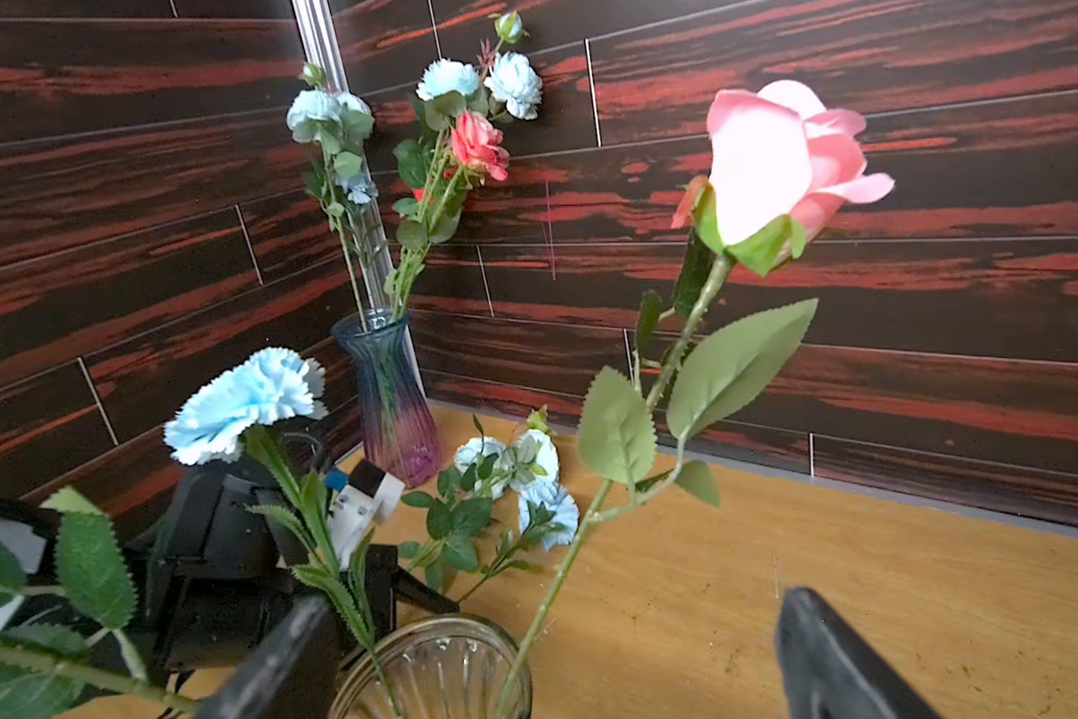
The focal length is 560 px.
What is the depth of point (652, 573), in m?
0.571
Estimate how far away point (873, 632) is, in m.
0.475
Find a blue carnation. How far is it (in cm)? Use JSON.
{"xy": [447, 76], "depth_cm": 63.5}
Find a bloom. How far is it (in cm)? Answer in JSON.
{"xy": [515, 83], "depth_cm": 63.4}
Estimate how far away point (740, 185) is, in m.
0.200
